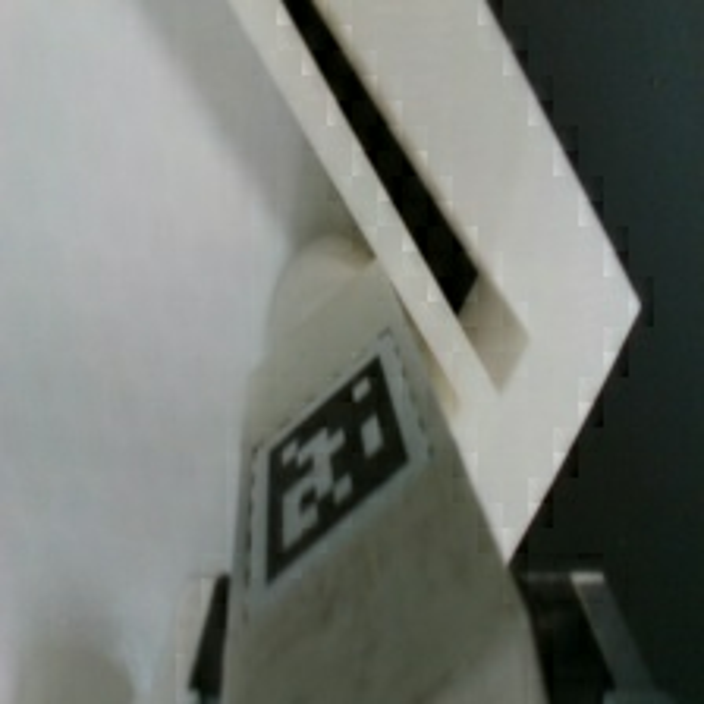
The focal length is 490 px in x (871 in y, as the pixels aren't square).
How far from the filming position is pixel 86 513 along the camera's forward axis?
0.434 feet

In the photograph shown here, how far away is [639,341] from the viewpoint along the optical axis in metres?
0.149

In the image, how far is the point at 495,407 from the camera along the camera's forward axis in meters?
0.112

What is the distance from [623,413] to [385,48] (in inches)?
4.20

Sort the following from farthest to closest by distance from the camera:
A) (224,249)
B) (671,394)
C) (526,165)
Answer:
(671,394) → (224,249) → (526,165)

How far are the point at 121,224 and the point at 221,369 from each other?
0.102 ft

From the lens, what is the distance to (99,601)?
138 mm

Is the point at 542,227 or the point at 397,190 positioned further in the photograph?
the point at 397,190

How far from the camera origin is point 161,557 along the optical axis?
13.8 centimetres

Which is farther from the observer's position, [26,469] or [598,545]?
[598,545]

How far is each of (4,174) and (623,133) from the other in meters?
0.154

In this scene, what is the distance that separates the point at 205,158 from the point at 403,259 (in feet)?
0.170

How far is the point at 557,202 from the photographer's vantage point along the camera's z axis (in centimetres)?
10.5

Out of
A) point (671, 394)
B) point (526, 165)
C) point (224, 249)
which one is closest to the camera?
point (526, 165)

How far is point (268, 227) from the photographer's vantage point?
126 mm

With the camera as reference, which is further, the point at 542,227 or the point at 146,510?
the point at 146,510

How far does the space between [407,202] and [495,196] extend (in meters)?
0.031

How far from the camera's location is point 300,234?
5.00 inches

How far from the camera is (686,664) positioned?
180 millimetres

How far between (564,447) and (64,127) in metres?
0.122

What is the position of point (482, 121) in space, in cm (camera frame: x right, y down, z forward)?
(2.5, -2.5, 9.9)

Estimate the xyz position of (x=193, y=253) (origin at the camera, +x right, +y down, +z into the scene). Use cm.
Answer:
(-4.1, -1.3, 12.4)

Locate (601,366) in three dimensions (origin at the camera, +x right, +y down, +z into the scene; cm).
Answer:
(5.6, 0.3, 11.5)
